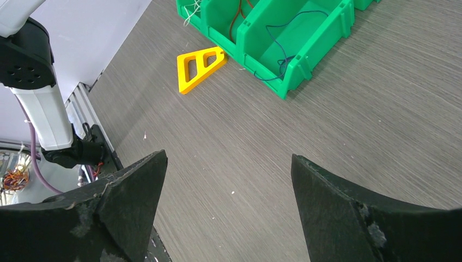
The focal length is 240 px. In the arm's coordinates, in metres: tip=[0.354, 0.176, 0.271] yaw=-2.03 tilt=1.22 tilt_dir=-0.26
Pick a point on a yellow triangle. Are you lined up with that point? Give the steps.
Yellow triangle: pixel (199, 55)
Where the gripper would land if lowered vertically: (308, 184)
Offset right in the picture ≈ -0.205 m
Offset up in the picture ≈ 0.281 m
Picture right, in the arm's axes = (cos(yaw), sin(yaw)) = (cos(-2.03), sin(-2.03)) = (-0.443, -0.896)
Picture up, in the arm's axes = (-sin(yaw), cos(yaw)) = (0.896, -0.443)
Move = offset right × picture right + offset up × picture up = -0.205 × (-0.443, -0.896) + 0.281 × (0.896, -0.443) = (0.343, 0.059) m
Target = tip + move = (0.354, 0.176) + (0.343, 0.059) = (0.697, 0.235) m
Distance to move = √(0.343² + 0.059²) = 0.348 m
Lined up (within 0.02 m)? 0.348 ≥ 0.02, so no
